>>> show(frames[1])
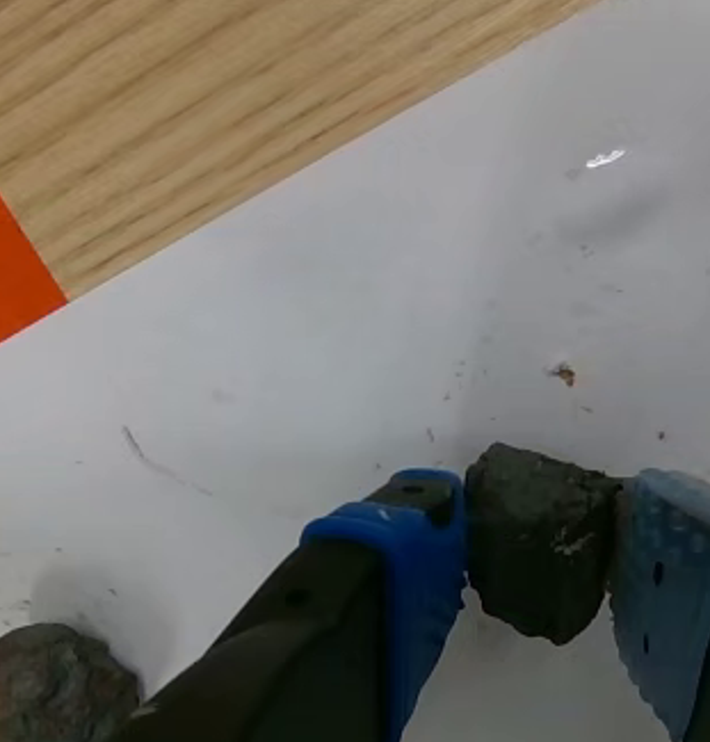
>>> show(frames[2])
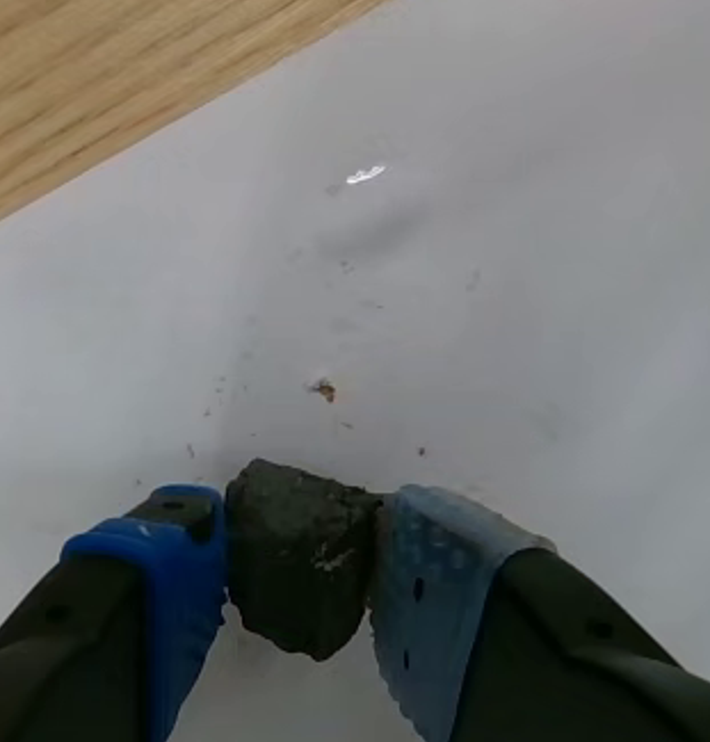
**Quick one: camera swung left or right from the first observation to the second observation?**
right

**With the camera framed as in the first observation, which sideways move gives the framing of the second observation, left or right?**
right

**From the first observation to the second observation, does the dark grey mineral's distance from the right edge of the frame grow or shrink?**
grow

